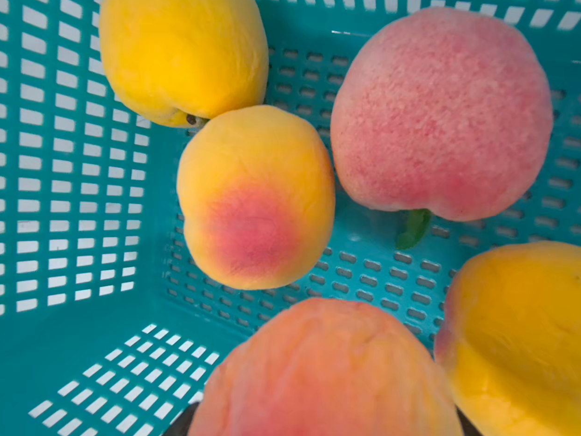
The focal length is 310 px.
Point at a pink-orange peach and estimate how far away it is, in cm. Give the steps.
Location: (442, 111)
Opposite edges: (336, 97), (551, 128)
Apparent size = sqrt((551 - 336)**2 + (128 - 97)**2) = 217 px
Real size ~ 7.4 cm
Depth = focal length * real size / apparent size = 310 * 7.4 / 217 = 10.6 cm
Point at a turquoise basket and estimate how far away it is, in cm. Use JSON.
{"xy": [79, 328], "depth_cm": 19.9}
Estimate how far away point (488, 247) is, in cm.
16.4
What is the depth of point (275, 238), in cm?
12.5
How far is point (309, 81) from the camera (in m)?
0.18
